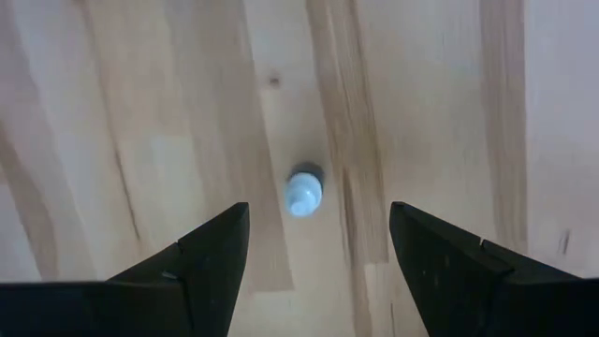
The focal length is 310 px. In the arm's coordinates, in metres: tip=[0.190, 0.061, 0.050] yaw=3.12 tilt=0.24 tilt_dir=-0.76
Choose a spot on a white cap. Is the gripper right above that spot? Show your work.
White cap: pixel (304, 187)
Going straight down, the gripper lands at: (337, 180)
Error right in the picture: about -0.012 m
Error up in the picture: about 0.005 m, ignoring height (the point only appears below the landing spot because of the viewpoint)
Picture right, in the arm's axes = (cos(yaw), sin(yaw)) = (cos(3.12), sin(3.12)) = (-1.000, 0.022)
Picture up, in the arm's axes = (-sin(yaw), cos(yaw)) = (-0.022, -1.000)
Move = error right * picture right + error up * picture up = -0.012 * (-1.000, 0.022) + 0.005 * (-0.022, -1.000) = (0.012, -0.005) m
Target = tip + move = (0.190, 0.061) + (0.012, -0.005) = (0.202, 0.056) m
Length of the move = sqrt(0.012^2 + (-0.005)^2) = 0.013 m
Lined up (within 0.02 m)? 0.013 < 0.02, so yes
